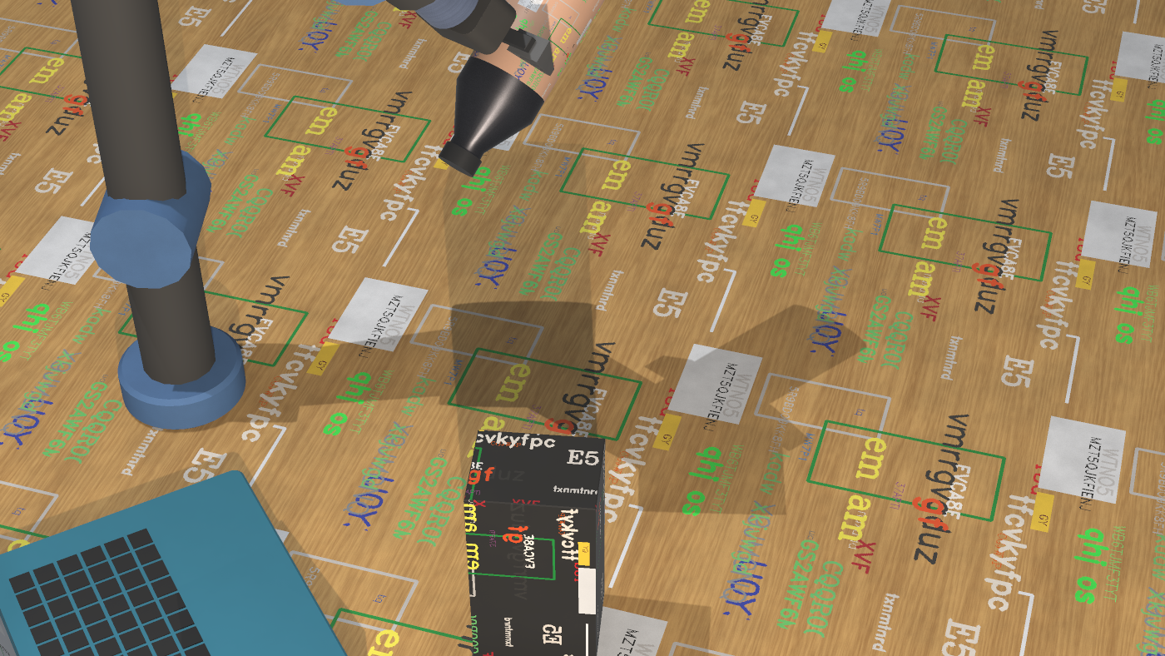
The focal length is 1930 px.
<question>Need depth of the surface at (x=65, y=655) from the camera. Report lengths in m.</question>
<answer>~1.44 meters</answer>
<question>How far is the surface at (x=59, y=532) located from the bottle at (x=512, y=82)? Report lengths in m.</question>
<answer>~0.52 meters</answer>
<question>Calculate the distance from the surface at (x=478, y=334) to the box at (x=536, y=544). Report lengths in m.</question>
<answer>~0.40 meters</answer>
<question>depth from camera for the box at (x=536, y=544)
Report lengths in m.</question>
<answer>~1.36 meters</answer>
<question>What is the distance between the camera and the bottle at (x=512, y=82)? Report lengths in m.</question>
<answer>~1.40 meters</answer>
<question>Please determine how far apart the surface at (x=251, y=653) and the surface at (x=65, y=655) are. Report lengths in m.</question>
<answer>~0.14 meters</answer>
